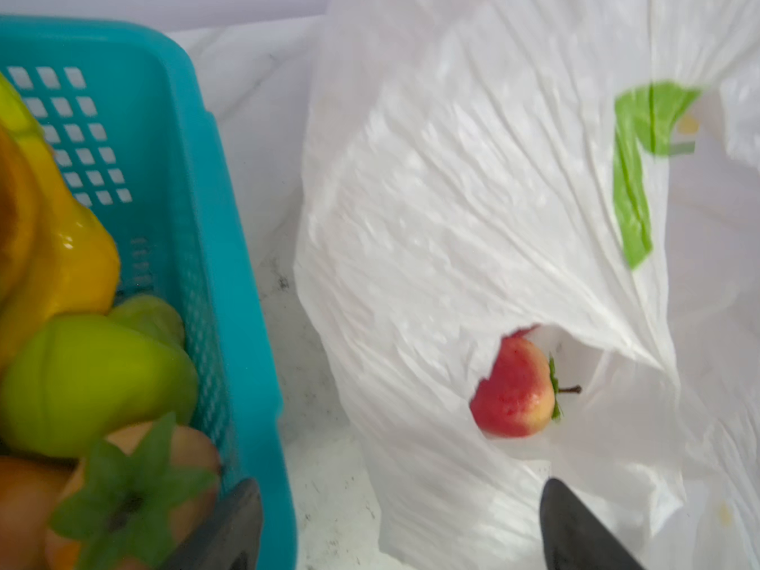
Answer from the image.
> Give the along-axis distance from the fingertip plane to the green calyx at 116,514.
0.016 meters
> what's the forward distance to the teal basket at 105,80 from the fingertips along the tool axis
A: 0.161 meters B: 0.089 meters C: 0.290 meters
A
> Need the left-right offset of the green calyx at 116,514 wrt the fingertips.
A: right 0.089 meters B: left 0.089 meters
B
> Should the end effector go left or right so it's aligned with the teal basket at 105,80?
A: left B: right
A
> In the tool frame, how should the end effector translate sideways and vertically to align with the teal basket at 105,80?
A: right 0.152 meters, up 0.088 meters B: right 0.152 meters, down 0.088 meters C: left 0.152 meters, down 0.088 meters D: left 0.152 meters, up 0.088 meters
D
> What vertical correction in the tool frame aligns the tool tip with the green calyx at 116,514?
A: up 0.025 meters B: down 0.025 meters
B
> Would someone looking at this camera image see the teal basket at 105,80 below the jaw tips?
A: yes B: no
B
